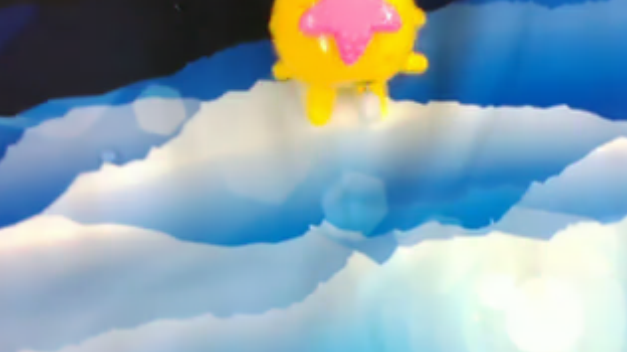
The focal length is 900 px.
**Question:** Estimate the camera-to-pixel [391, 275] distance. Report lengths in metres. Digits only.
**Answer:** 0.338

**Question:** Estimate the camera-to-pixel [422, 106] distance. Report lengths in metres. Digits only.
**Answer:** 0.340

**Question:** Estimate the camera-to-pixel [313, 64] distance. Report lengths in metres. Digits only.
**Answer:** 0.297

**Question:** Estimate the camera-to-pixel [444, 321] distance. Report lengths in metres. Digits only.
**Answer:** 0.337

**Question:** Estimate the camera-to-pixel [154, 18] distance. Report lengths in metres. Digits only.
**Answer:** 0.342

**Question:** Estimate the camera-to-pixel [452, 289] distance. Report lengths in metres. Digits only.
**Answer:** 0.338

